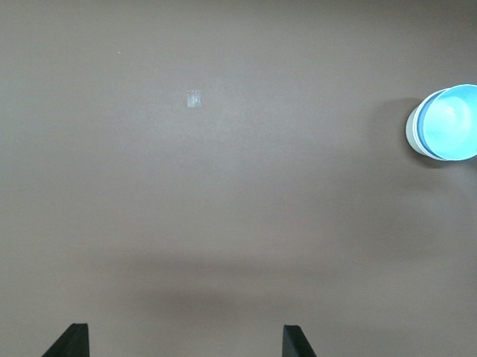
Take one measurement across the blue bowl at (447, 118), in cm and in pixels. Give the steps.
True size ≈ 11.4 cm
Edge pixels: (446, 89), (446, 159)
Apparent size = 159 − 89 = 70 px
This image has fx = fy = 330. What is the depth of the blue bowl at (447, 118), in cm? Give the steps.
Depth = focal length × true size ÷ apparent size = 330 × 11.4 ÷ 70 = 53.7 cm
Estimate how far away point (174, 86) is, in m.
0.60
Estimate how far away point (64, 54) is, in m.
0.60
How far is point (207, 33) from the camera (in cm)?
58.4
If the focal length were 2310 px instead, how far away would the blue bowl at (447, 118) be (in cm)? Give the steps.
Depth = focal length × true size ÷ apparent size = 2310 × 11.4 ÷ 70 = 376.2 cm
